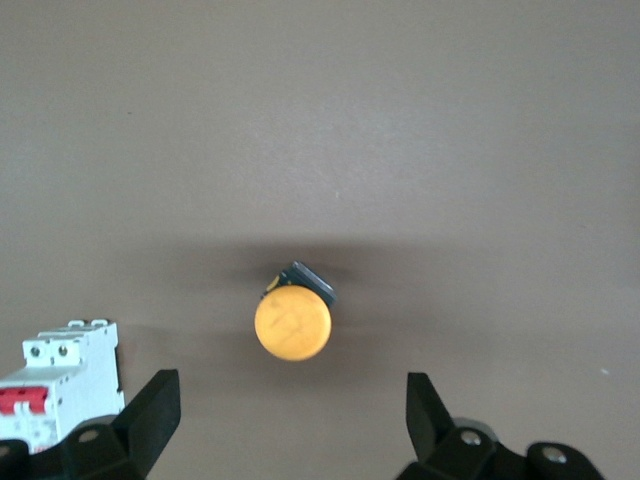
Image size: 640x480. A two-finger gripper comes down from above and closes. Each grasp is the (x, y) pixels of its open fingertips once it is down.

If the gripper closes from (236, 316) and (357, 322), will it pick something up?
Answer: Yes

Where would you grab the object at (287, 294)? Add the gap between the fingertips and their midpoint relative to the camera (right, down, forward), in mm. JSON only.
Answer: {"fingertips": [[247, 292], [347, 324]], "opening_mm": 61, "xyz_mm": [-15, 39, 226]}

